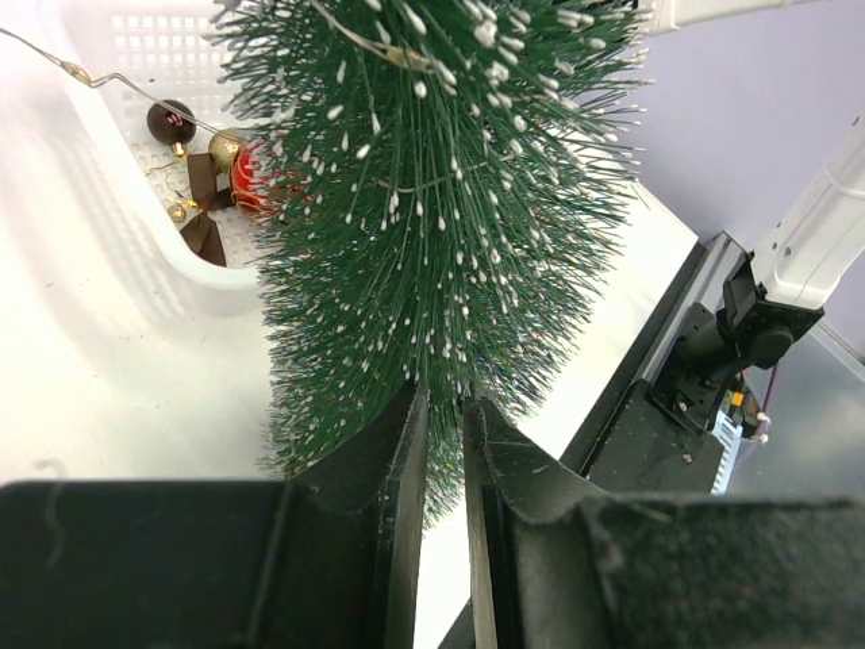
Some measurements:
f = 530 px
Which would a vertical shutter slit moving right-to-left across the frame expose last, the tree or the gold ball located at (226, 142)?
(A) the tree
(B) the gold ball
B
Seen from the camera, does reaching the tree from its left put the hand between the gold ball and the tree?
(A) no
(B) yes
B
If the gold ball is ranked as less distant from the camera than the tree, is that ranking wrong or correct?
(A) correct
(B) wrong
B
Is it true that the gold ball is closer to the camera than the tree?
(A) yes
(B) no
B
